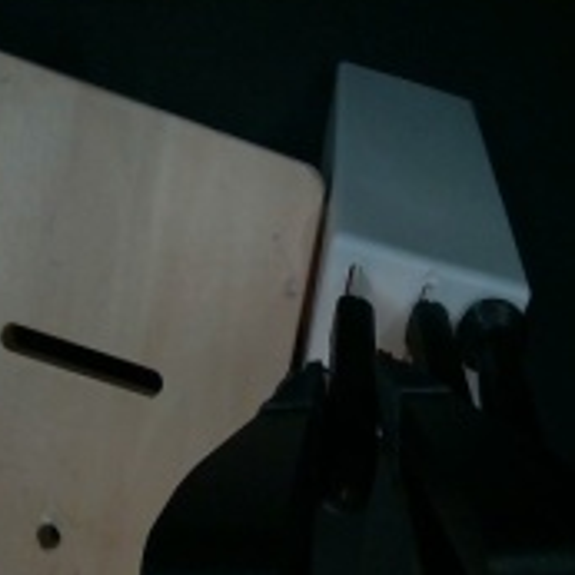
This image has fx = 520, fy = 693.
Operator: The point at column 254, row 240 or the point at column 317, row 28: which one is nearer the camera?
Robot: the point at column 254, row 240
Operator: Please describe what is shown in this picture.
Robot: The picture shows a dim view of a dark gripper in front of a pale, box-shaped object, beside a light wooden board with a slot and a round hole, against a dark background.
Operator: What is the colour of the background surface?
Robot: Black or very dark
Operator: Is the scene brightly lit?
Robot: No, it is dim.
Operator: The point at column 417, row 171 vs the point at column 317, row 144, which is nearer the lens?
Robot: the point at column 417, row 171
